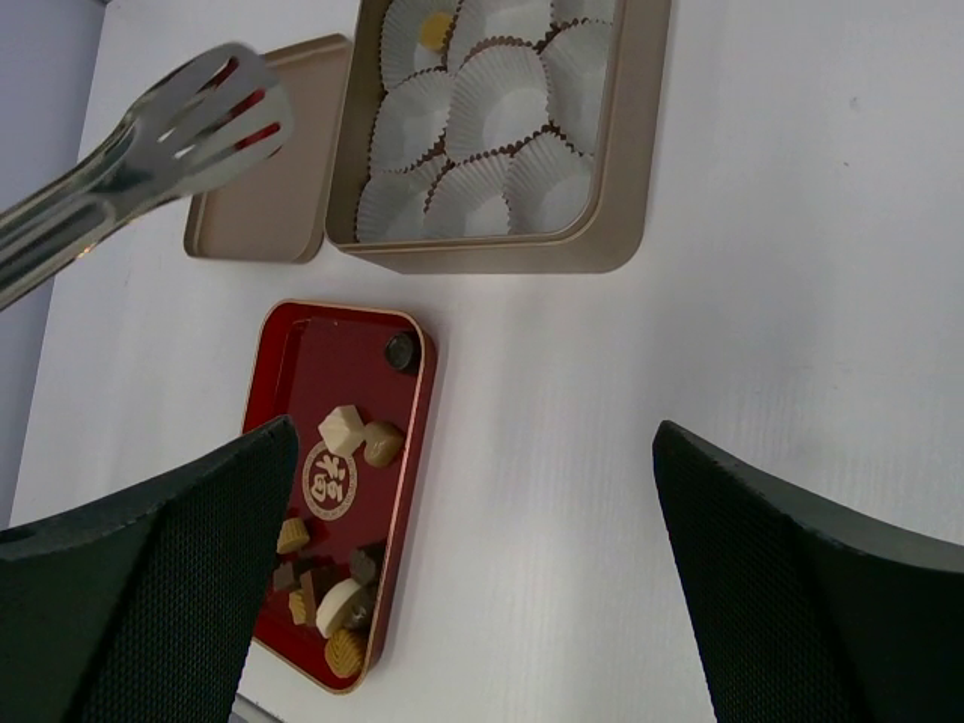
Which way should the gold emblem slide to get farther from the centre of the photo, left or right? left
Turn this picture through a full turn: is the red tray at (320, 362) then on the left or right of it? left
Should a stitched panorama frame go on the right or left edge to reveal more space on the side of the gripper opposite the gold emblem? right
